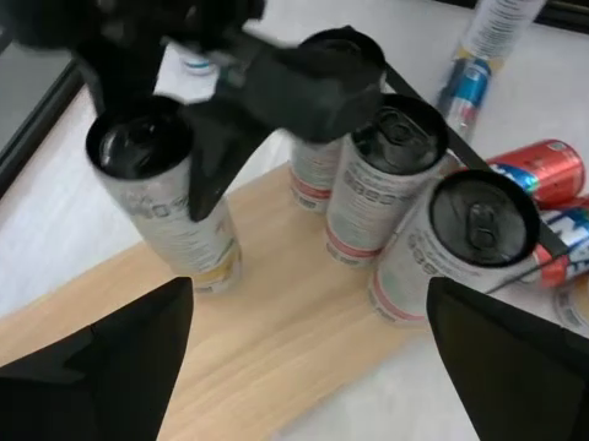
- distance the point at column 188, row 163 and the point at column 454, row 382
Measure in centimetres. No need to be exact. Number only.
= 14
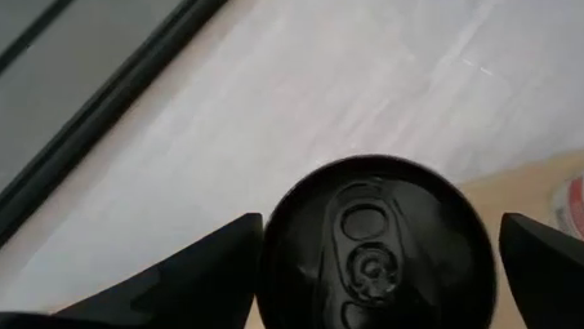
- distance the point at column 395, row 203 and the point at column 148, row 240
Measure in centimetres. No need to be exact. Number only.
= 26
